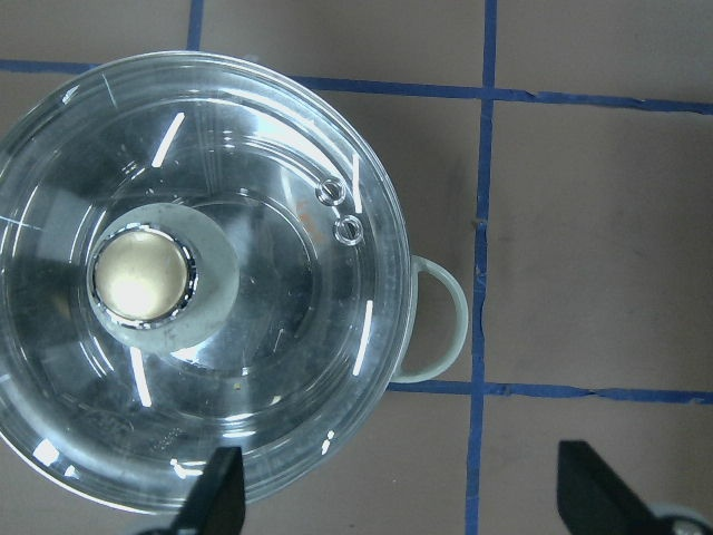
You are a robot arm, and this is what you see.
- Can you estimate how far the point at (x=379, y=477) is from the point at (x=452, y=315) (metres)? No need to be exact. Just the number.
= 0.14
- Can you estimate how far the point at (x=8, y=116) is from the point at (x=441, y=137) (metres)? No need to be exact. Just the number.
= 0.34
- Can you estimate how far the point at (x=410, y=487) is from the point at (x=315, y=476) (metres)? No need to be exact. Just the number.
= 0.07
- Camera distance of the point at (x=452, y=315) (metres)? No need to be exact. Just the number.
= 0.41
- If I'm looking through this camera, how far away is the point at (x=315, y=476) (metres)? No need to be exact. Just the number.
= 0.40
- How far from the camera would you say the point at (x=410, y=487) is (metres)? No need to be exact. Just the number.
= 0.40
